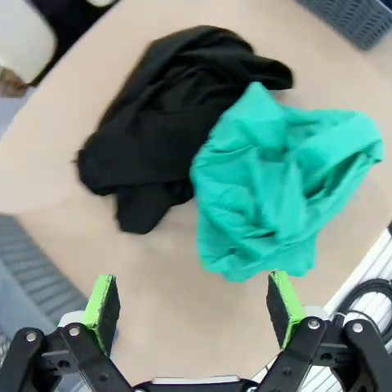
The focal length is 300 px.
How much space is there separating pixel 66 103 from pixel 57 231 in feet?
0.676

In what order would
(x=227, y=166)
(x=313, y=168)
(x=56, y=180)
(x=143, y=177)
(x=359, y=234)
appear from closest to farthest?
(x=313, y=168), (x=227, y=166), (x=143, y=177), (x=359, y=234), (x=56, y=180)

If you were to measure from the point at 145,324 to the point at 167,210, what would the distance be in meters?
0.182

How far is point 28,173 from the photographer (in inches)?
17.36

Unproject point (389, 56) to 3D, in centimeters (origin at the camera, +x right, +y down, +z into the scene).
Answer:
(33.7, -24.9, 40.1)

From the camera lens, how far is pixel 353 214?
1.318 feet

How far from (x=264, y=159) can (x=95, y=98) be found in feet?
0.955

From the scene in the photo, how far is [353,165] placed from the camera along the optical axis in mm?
284

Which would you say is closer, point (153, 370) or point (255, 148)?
point (255, 148)

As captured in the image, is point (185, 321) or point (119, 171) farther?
point (185, 321)

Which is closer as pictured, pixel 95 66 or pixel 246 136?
pixel 246 136

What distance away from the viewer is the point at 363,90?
40.5 centimetres

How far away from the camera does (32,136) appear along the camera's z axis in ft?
1.449

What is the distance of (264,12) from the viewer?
0.421 meters

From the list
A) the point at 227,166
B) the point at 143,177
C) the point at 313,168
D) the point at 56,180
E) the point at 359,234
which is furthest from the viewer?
the point at 56,180

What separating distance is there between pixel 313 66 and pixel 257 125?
0.222m

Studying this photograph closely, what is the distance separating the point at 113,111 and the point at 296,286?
35.7cm

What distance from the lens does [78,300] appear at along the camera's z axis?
40.0 centimetres

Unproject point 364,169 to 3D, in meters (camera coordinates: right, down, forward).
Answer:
(0.186, -0.030, 0.292)

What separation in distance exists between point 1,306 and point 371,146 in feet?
2.070

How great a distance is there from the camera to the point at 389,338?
0.500 m

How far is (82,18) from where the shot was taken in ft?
1.765

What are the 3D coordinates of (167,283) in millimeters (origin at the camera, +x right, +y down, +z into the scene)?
(-43, 127, 419)
